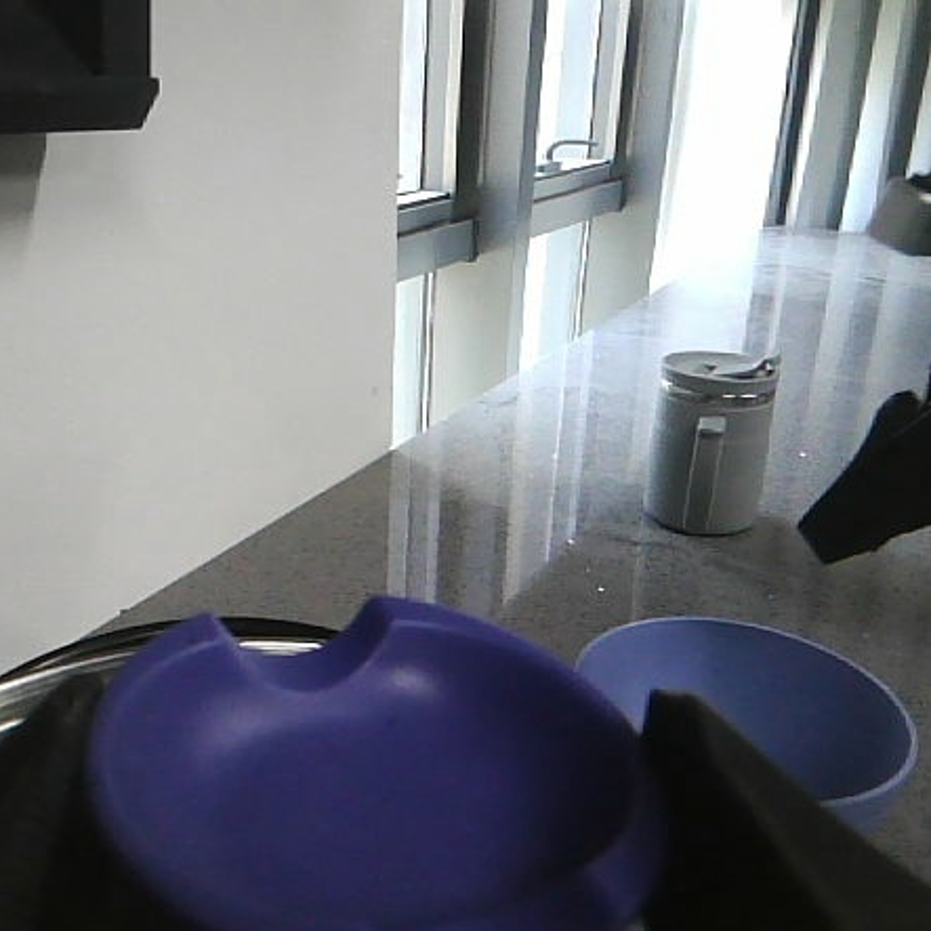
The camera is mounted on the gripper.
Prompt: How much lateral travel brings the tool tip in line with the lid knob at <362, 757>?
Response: left by 2 millimeters

